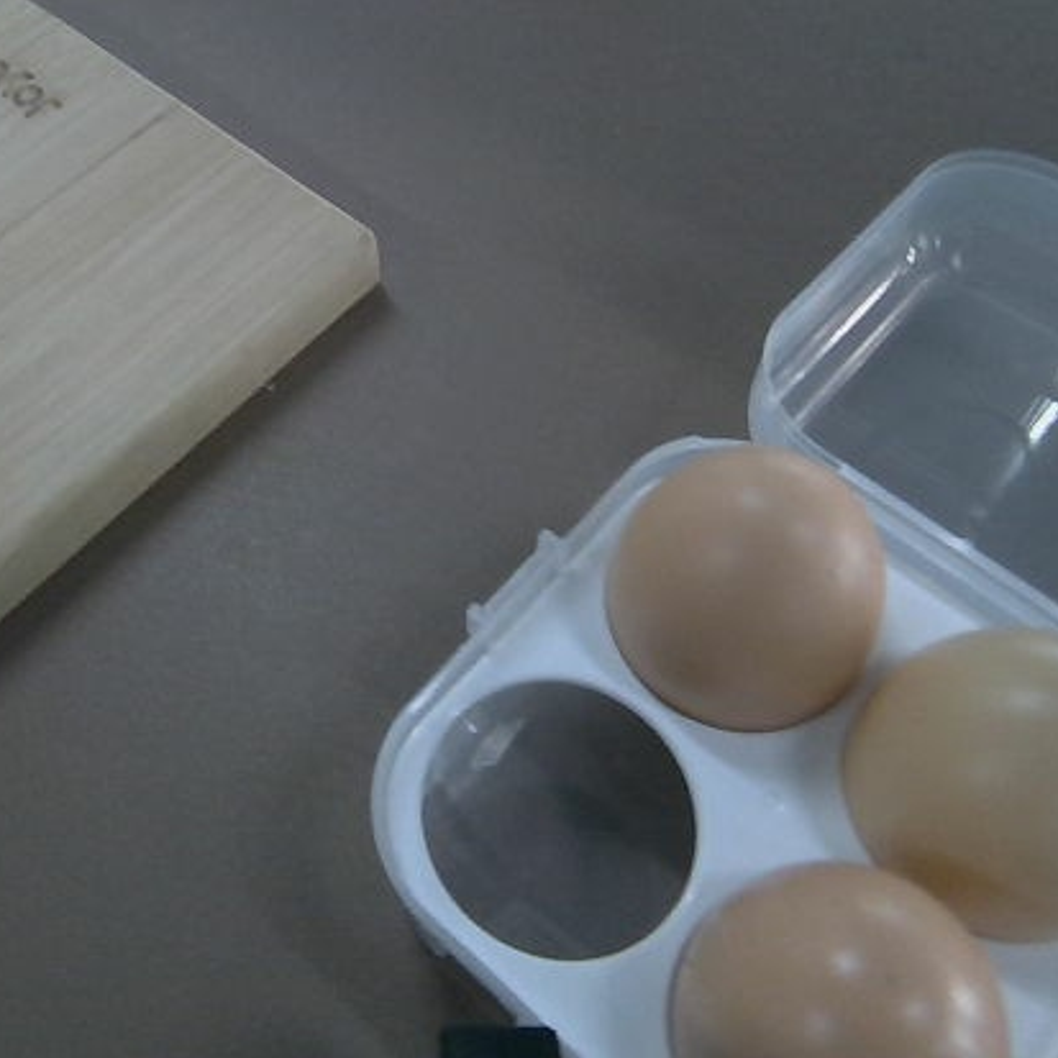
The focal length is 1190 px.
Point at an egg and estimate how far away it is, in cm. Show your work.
Position in the image: (749, 572)
Edges: (696, 715), (800, 456)
Apparent size = √((800 − 696)² + (715 − 456)²) = 279 px
True size ≈ 4.4 cm
Distance from the camera = focal length × true size / apparent size = 1190 × 4.4 / 279 = 18.8 cm
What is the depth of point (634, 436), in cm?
25.7
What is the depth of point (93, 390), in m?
0.245
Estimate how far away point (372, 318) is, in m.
0.275
